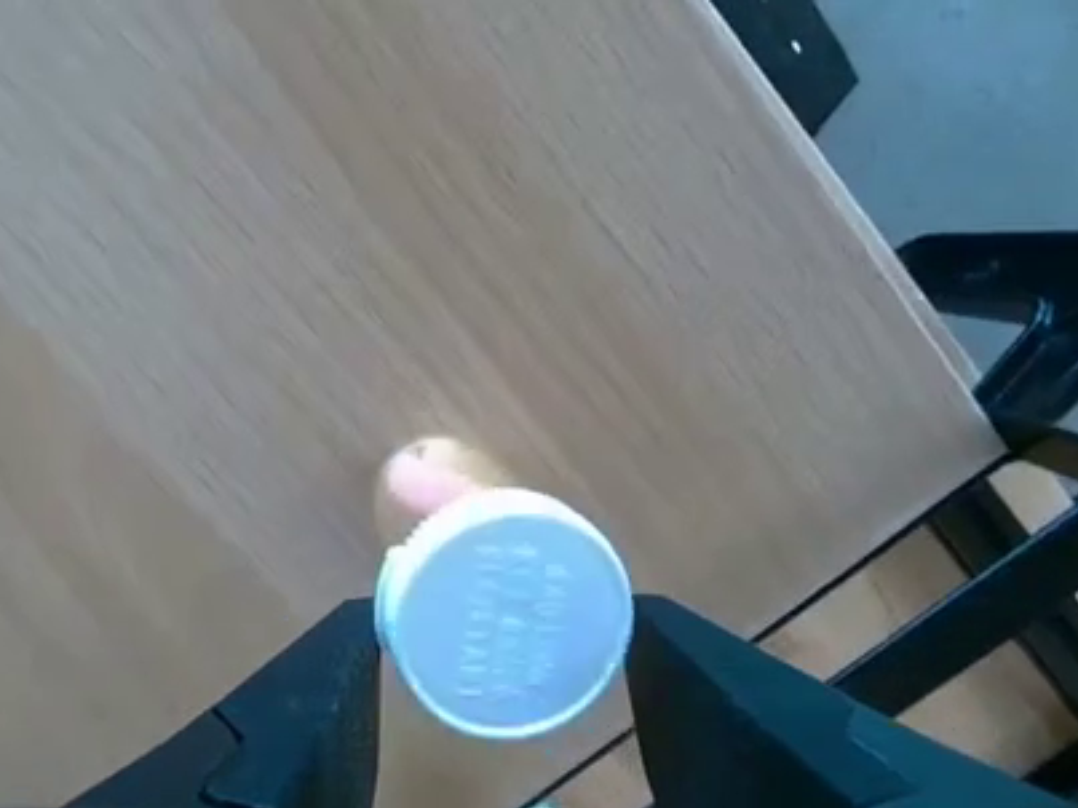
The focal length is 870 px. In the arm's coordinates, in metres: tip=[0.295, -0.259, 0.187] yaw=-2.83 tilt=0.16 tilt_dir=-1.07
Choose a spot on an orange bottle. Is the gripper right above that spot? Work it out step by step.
Orange bottle: pixel (496, 614)
Going straight down, the gripper lands at: (519, 632)
Error right in the picture ~ -0.004 m
Error up in the picture ~ 0.008 m
Picture right, in the arm's axes = (cos(yaw), sin(yaw)) = (cos(-2.83), sin(-2.83)) = (-0.952, -0.307)
Picture up, in the arm's axes = (-sin(yaw), cos(yaw)) = (0.307, -0.952)
Move = error right * picture right + error up * picture up = -0.004 * (-0.952, -0.307) + 0.008 * (0.307, -0.952) = (0.006, -0.006) m
Target = tip + move = (0.295, -0.259) + (0.006, -0.006) = (0.301, -0.265) m
Distance to move = sqrt(0.006**2 + (-0.006)**2) = 0.008 m
Lined up (within 0.02 m)? 0.008 < 0.02, so yes
